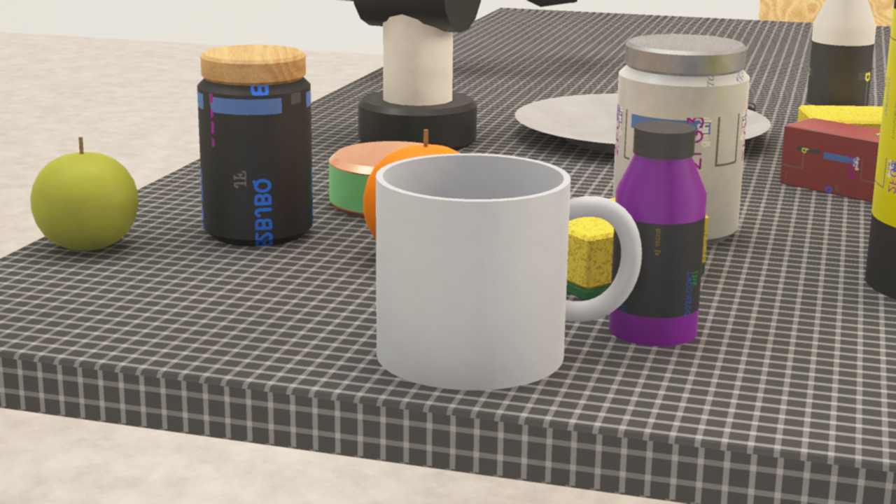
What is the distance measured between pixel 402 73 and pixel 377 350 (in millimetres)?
453

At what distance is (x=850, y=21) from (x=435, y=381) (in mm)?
614

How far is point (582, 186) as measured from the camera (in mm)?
996

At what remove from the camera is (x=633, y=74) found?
843 millimetres

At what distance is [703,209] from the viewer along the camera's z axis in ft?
2.250

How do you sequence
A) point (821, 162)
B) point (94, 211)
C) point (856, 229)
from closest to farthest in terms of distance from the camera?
point (94, 211) < point (856, 229) < point (821, 162)

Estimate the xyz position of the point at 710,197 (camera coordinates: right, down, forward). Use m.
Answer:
(0.159, -0.033, 0.844)

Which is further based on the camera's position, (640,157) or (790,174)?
(790,174)

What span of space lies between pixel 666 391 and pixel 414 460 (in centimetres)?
12.0

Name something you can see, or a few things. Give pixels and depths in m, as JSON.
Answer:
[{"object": "jar", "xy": [255, 144], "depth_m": 0.823}, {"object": "mug", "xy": [483, 269], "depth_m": 0.621}]

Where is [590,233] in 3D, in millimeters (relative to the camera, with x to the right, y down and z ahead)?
(77, -10, 755)

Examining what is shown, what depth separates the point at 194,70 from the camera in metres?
5.364

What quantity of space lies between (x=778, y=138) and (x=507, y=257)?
23.47 inches

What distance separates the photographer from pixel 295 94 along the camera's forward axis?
2.713ft

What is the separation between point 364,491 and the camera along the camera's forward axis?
2029mm

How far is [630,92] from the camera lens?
2.768ft

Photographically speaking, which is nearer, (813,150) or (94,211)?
(94,211)

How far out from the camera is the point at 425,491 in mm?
2034
